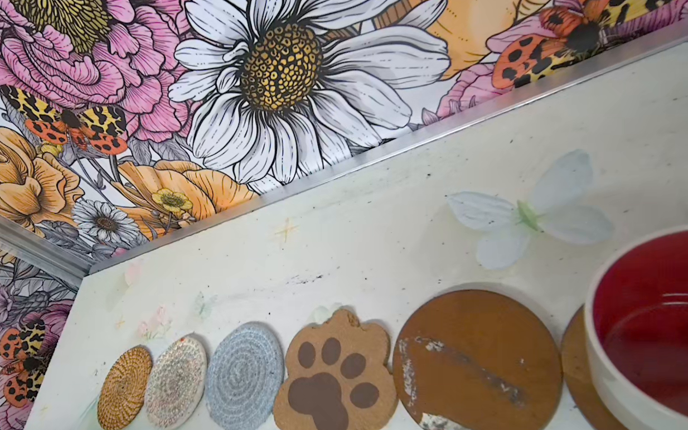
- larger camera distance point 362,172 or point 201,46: Point 362,172.
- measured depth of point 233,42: 39 cm.
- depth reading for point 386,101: 45 cm.
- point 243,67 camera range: 41 cm.
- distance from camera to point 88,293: 64 cm.
